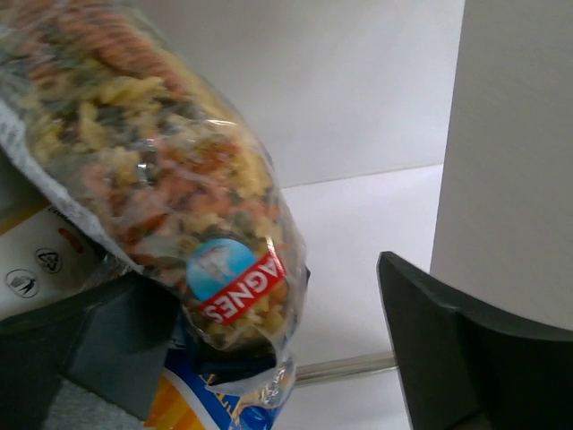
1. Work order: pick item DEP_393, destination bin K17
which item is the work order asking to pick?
The work order asks for item DEP_393.
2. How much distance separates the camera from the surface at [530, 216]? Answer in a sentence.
From the lens, the surface at [530, 216] is about 22.4 cm away.
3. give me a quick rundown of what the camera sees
A clear bag of multicoloured pasta with a red and blue label fills the left side, with other packaging below it, including a blue and orange one. Two dark gripper fingers come in from the bottom left and right. The background is mostly plain white and grey surfaces.
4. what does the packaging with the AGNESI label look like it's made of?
It looks like clear, flexible plastic film.
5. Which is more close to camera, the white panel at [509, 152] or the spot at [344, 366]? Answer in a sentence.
Measured from the camera, the closer of the white panel at [509, 152] and the spot at [344, 366] is the white panel.
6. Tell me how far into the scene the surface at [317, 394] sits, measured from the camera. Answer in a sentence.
In this image, the depth of the surface at [317, 394] is roughly 48.1 cm.
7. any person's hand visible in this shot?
No, none visible.
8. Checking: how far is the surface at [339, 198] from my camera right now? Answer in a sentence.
The surface at [339, 198] lies at roughly 57.1 cm from the camera.
